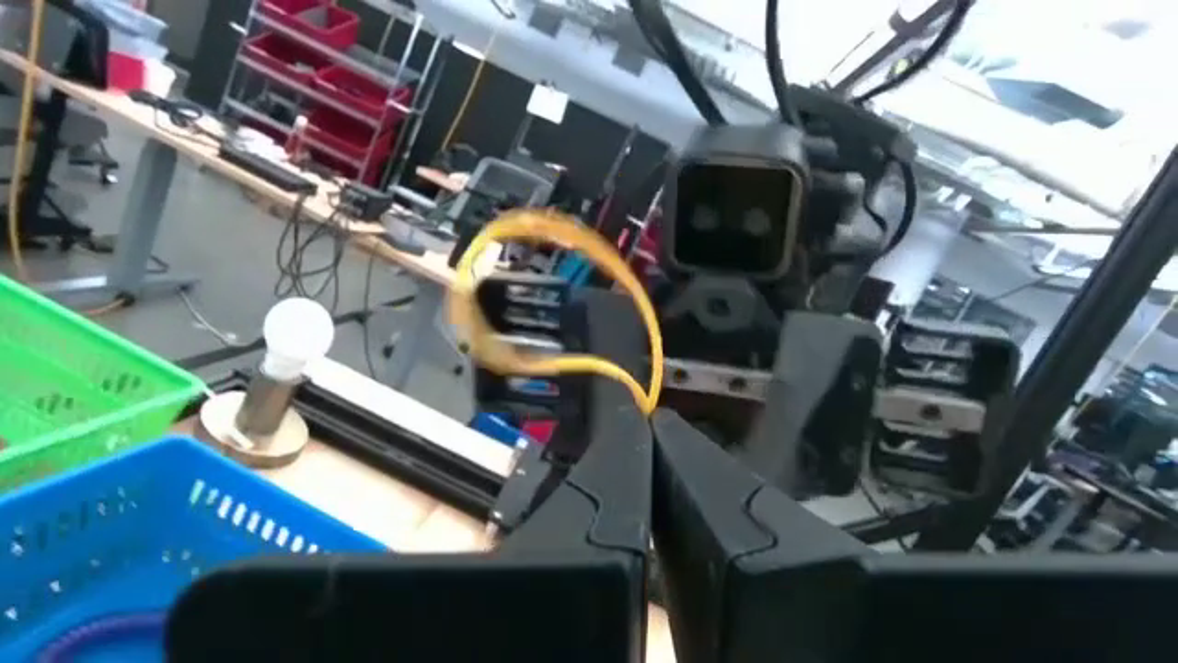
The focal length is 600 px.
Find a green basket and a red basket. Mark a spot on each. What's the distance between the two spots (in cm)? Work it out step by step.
Green basket: at (92, 395), depth ≈ 29.2 cm
Red basket: at (361, 93), depth ≈ 443.1 cm
Difference across the image ≈ 237.7 cm
Depth difference = 443.1 − 29.2 = 413.9 cm
Distance = √(difference across the image² + depth difference²) = √(237.7² + 413.9²) = 477.3 cm
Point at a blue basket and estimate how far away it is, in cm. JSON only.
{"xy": [124, 525], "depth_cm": 23.4}
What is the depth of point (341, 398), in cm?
69.4
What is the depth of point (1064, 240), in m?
4.053
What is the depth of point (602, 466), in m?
0.080
